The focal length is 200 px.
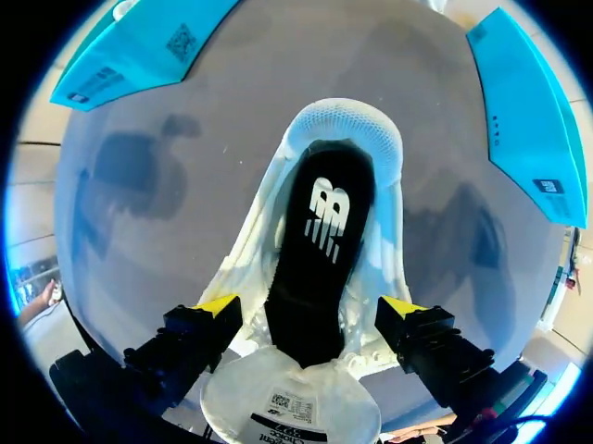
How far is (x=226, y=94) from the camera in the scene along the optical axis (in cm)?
15.7

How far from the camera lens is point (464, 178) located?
173 mm

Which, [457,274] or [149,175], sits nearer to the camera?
[149,175]

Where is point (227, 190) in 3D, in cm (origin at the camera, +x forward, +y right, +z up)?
(17.3, -7.8, 3.6)

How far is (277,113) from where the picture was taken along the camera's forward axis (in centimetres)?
16.3

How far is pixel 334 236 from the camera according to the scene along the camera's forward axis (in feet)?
0.460

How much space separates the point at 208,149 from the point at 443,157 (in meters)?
0.249

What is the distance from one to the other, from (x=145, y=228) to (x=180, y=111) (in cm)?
14.6

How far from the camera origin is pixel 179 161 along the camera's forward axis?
167 millimetres

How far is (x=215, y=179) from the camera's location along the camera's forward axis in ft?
0.561

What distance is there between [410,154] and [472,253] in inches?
6.07

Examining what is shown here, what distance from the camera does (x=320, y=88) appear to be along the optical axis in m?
0.159

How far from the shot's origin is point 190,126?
0.161m

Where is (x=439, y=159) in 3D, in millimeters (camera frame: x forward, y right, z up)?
(170, 142, 74)

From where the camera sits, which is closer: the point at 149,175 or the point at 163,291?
the point at 149,175

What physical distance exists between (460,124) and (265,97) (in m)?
0.231

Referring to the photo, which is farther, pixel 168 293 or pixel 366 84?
pixel 168 293

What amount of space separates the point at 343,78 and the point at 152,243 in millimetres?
286

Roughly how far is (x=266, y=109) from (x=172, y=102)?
12.8 cm

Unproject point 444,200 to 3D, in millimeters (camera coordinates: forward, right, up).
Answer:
(176, 148, 30)

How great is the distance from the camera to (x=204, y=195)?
0.173 m
